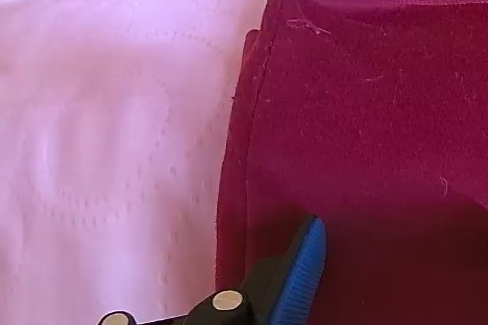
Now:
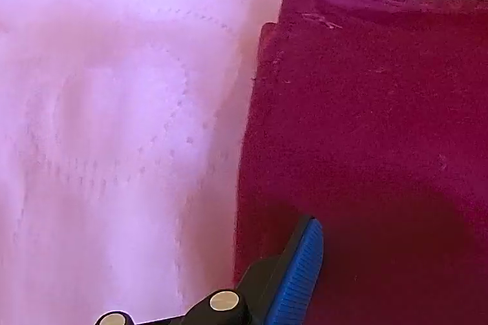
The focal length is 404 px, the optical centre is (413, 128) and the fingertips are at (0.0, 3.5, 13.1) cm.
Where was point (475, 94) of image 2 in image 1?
[479, 93]
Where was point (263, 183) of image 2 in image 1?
[246, 212]
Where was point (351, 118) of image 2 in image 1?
[346, 135]
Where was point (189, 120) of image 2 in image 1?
[172, 149]
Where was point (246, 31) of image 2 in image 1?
[232, 46]
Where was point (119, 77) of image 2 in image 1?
[107, 109]
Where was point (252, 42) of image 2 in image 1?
[236, 57]
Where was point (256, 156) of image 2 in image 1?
[236, 185]
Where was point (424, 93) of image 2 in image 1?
[426, 97]
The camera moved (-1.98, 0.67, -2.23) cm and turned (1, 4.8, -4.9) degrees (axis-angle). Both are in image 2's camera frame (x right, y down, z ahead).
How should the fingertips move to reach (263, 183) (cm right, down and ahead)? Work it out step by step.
Same point in image 1: (246, 212)
Lens distortion: too large to triangulate
Depth ≈ 15.4 cm
Right of the camera ≈ -6.1 cm
Down from the camera ≈ 2.2 cm
Offset = (right, down, depth) − fingertips = (-6.1, 2.2, 15.4) − (0.0, 3.5, 13.1) = (-6.1, -1.3, 2.3) cm
Between the fingers? no
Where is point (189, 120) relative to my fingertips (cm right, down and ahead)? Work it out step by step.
Same point in image 1: (172, 149)
Lens distortion: too large to triangulate
Depth ≈ 20.9 cm
Right of the camera ≈ -13.1 cm
Down from the camera ≈ -0.5 cm
Offset = (right, down, depth) − fingertips = (-13.1, -0.5, 20.9) − (0.0, 3.5, 13.1) = (-13.1, -4.0, 7.8) cm
Between the fingers? no
